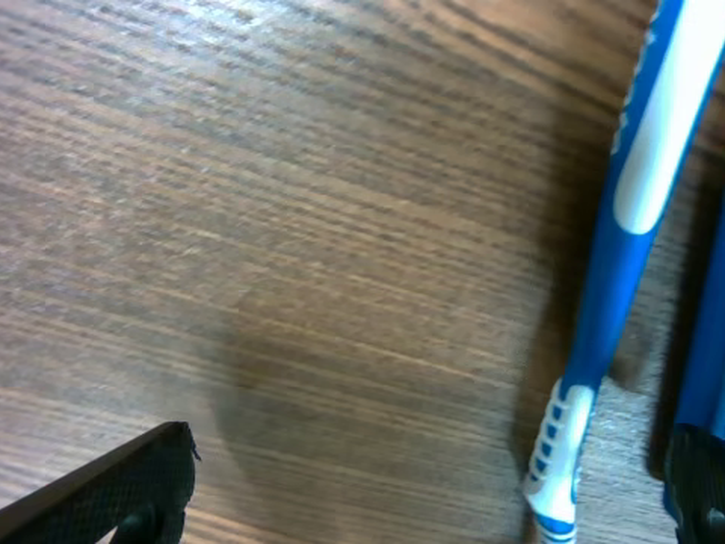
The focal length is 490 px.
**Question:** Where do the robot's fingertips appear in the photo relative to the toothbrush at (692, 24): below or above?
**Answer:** below

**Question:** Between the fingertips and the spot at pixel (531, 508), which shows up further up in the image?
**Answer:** the fingertips

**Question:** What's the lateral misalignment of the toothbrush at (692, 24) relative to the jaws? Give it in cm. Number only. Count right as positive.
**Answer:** 3.3

